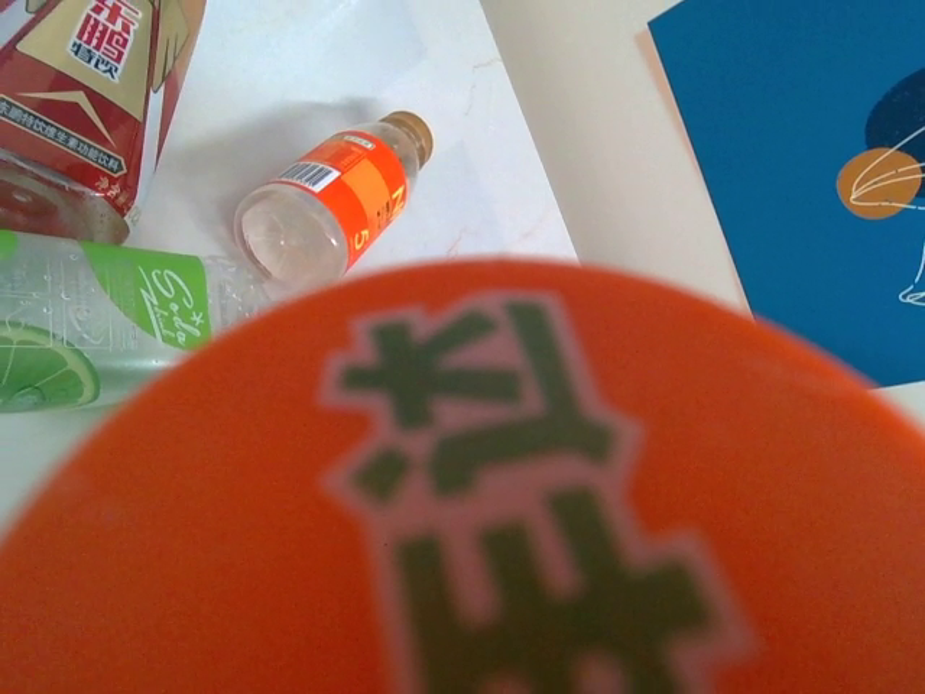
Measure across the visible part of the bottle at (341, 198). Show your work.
True span ≈ 5.4 cm
Edge pixels: (309, 152), (372, 240)
Span in the image = √((372 - 309)² + (240 - 152)²) = 108 px
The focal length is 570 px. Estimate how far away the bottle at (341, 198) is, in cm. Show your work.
Depth = focal length × true span / span in the image = 570 × 5.4 / 108 = 28.5 cm
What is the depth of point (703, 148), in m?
0.563
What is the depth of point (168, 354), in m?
0.198
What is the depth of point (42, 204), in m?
0.186
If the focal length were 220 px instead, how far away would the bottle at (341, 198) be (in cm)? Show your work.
Depth = focal length × true span / span in the image = 220 × 5.4 / 108 = 11.0 cm
